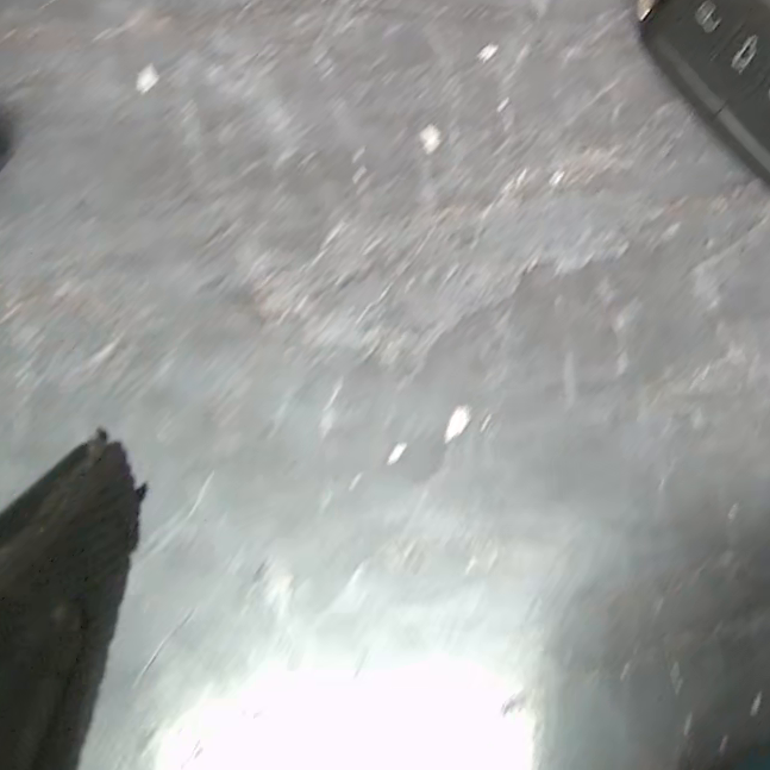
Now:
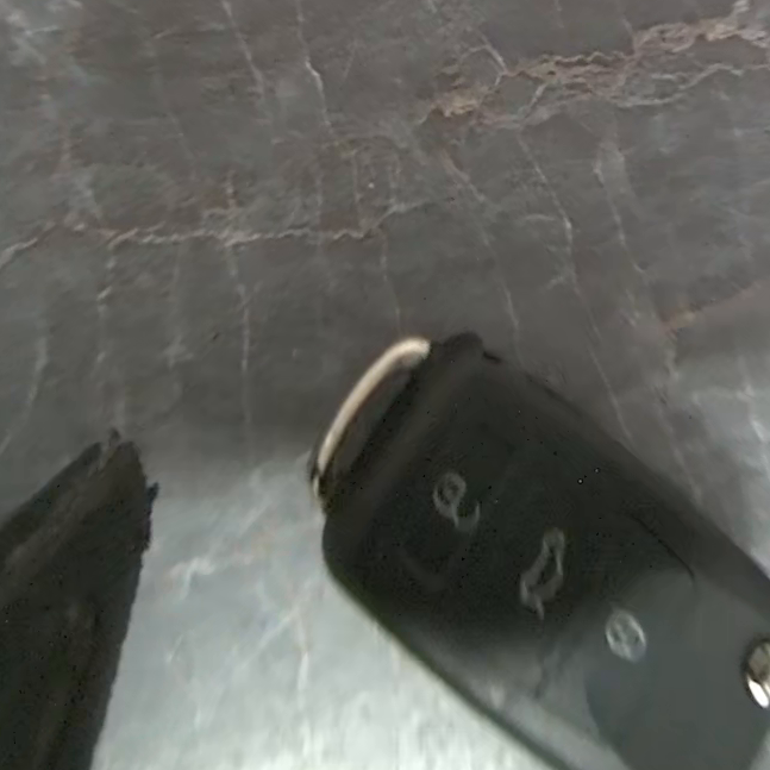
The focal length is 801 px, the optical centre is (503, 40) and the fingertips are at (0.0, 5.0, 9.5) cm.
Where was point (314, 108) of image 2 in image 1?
out of view
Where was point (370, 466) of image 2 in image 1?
[664, 6]
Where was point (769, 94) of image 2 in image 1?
out of view
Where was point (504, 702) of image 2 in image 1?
[715, 107]
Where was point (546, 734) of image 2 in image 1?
[735, 128]
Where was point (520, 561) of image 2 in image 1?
[734, 47]
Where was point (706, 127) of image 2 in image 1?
out of view
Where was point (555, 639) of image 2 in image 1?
[744, 84]
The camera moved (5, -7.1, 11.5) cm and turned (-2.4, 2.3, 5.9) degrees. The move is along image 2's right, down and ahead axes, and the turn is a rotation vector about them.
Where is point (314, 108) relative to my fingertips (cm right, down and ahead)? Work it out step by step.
Match in image 1: out of view, so can't triangulate
Depth ≈ 11.0 cm
Right of the camera = (x - centre x) × depth / focal length = (314 - 503) × 11.0 / 801 = -2.6 cm
Down from the camera = (y - centre y) × depth / focal length = (108 - 40) × 11.0 / 801 = 0.9 cm
Offset = (right, down, depth) - fingertips = (-2.6, 0.9, 11.0) - (0.0, 5.0, 9.5) = (-2.6, -4.1, 1.5) cm
Between the fingers? no
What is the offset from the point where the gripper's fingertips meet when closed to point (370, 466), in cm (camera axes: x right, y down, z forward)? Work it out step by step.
Match in image 1: (664, 6)
Lens distortion: small
Corrected for the turn = (664, 6) rotated by (2.4, -2.3, -5.9) degrees = (625, -42)
Parallax in y = -42 - 466 = -508 px
Pixels from centre = -42 - 40 = -82 px
Depth = (focal length × move down - pixels from centre × move ahead) / parallax = (801 × (-7.1) - (-82) × 11.5) / (-508) = (-5687.1 - (-943)) / (-508) = -4744.1 / (-508) = 9.3 cm
Right of the camera ≈ -1.6 cm
Down from the camera ≈ 4.7 cm
Offset = (right, down, depth) - fingertips = (-1.6, 4.7, 9.3) - (0.0, 5.0, 9.5) = (-1.6, -0.3, -0.2) cm
Between the fingers? yes
